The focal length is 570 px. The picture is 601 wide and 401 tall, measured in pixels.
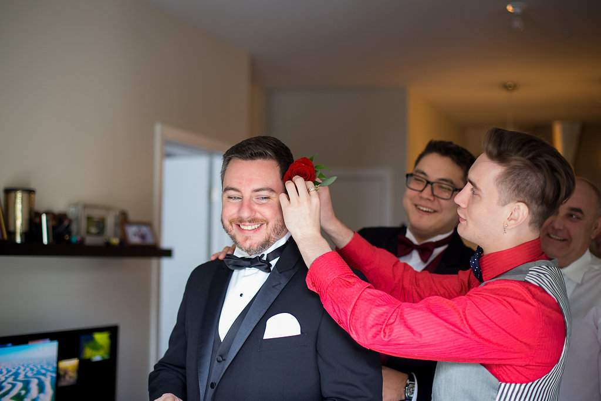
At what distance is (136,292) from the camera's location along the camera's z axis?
435 cm

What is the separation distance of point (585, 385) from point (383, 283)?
108cm

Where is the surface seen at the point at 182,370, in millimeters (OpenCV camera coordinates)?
(-426, 613, 2055)

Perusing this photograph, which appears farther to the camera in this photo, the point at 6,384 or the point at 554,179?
the point at 6,384

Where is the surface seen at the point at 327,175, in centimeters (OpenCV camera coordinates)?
(32, -29, 665)

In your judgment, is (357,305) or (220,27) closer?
(357,305)

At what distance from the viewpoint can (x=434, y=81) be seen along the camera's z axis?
690 centimetres

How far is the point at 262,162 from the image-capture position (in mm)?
1978

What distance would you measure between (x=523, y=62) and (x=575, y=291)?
13.7 feet

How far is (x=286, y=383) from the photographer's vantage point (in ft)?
5.63

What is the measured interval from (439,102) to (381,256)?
6.41 meters

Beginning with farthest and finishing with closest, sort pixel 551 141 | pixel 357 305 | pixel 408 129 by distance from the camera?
pixel 551 141, pixel 408 129, pixel 357 305

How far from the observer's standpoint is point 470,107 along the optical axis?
8367mm

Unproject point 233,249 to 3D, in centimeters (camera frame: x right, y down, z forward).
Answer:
(-25, 19, 217)

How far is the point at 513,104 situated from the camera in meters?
8.14

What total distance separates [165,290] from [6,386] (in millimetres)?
3239

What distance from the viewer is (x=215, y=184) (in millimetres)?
5812

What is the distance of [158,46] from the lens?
465 centimetres

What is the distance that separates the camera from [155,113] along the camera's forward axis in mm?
4594

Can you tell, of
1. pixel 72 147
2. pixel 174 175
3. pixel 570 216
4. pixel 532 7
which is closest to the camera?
pixel 570 216

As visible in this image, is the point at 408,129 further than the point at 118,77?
Yes

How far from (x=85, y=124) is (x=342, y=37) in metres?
2.57

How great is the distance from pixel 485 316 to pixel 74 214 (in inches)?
118
